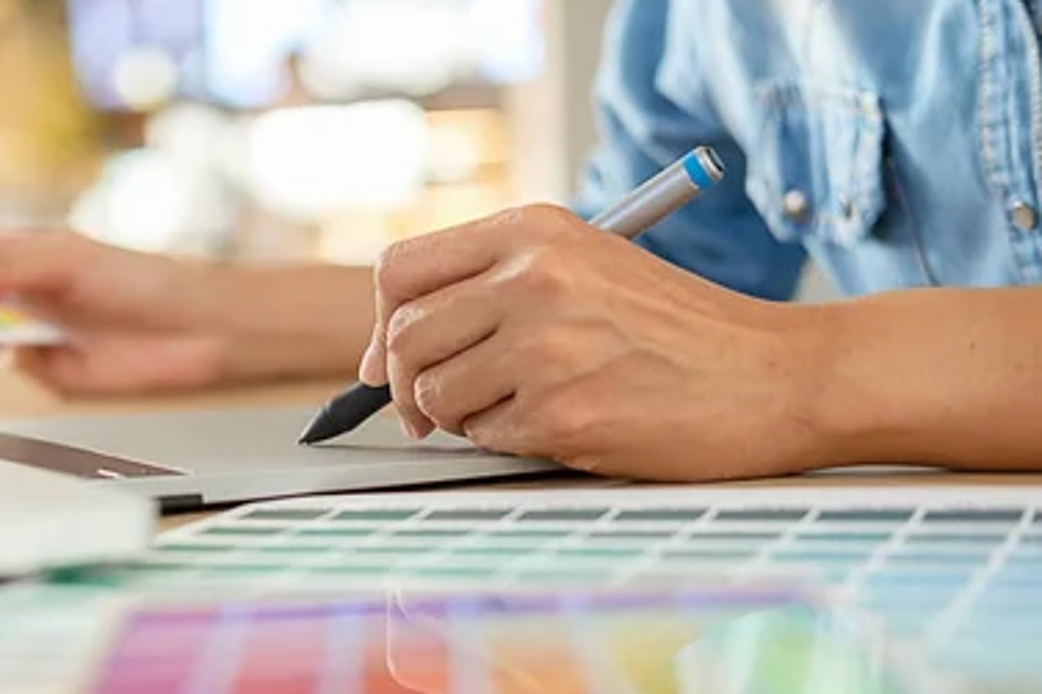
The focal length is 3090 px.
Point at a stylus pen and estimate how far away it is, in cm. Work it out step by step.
Position in the image: (614, 222)
Edges: (305, 443), (720, 161)
Span in the image = √((720 − 305)² + (443 − 161)²) = 502 px
True span ≈ 14.5 cm
Depth = focal length × true span ÷ span in the image = 3090 × 14.5 ÷ 502 = 89.3 cm
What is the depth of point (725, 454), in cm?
84.5
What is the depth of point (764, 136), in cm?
119.9
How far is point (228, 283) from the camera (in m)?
1.17
